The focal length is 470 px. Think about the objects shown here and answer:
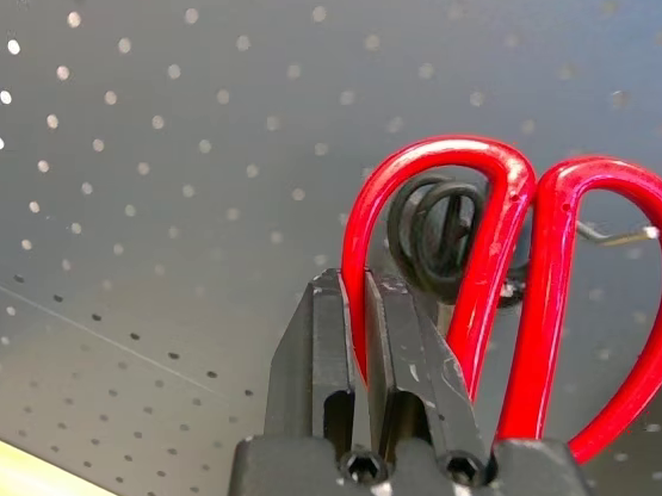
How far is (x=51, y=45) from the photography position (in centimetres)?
20.5

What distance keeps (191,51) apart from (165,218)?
0.256 ft

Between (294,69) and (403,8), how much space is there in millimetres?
49

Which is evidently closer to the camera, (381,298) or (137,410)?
(381,298)

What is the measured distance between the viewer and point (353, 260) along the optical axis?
0.118 metres

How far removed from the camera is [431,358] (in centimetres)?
8.5

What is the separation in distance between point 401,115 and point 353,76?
2.5 cm

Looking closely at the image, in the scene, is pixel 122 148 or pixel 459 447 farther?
pixel 122 148

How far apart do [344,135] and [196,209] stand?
0.260ft

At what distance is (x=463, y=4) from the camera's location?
181mm

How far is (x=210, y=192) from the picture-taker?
0.221m

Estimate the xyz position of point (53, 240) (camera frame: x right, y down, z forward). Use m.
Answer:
(-0.145, -0.004, 0.240)

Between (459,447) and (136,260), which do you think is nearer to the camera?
(459,447)

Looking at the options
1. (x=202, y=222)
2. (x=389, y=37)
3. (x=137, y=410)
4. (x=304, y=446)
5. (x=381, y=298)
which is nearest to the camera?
(x=304, y=446)

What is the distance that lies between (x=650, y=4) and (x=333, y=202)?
0.140m

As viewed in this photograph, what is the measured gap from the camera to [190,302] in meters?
0.244

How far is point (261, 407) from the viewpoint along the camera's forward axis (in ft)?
0.868

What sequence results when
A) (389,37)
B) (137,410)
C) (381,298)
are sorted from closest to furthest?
(381,298), (389,37), (137,410)

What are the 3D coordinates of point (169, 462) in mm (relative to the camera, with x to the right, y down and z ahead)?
(-102, 136, 290)

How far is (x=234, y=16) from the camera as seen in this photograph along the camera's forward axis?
192 millimetres

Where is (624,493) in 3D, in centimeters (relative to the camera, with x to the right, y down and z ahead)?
(16.6, 13.9, 26.3)

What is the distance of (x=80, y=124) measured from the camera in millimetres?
216

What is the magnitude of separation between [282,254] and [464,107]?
105mm
